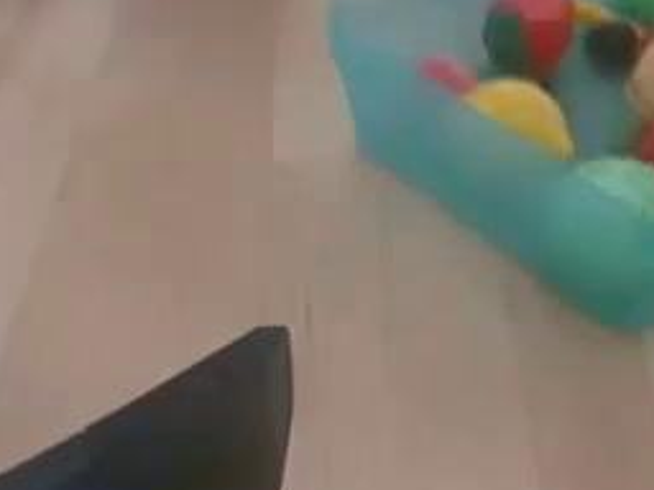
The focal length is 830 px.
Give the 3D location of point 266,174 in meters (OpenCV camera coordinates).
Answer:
(-0.026, -0.032, 0.382)

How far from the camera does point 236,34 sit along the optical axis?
0.468m

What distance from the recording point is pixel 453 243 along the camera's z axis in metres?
0.343

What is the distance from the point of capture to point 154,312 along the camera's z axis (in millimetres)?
331

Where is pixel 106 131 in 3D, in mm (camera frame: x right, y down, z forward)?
(-104, -55, 415)

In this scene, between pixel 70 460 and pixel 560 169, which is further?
pixel 560 169

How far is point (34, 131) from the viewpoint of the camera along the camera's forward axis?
41.9 cm

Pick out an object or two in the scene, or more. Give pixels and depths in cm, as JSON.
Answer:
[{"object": "tray", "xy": [463, 139], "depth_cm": 31.5}]

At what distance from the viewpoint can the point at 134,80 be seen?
0.443m

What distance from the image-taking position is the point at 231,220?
0.363 metres

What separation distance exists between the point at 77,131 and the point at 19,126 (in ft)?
0.100

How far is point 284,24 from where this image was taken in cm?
47.1

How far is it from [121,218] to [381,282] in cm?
11.9

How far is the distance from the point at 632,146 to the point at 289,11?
0.215m

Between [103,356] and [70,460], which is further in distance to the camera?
[103,356]

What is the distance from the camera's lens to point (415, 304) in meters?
0.321

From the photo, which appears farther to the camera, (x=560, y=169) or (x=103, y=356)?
(x=103, y=356)

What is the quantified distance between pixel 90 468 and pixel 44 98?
39.6cm
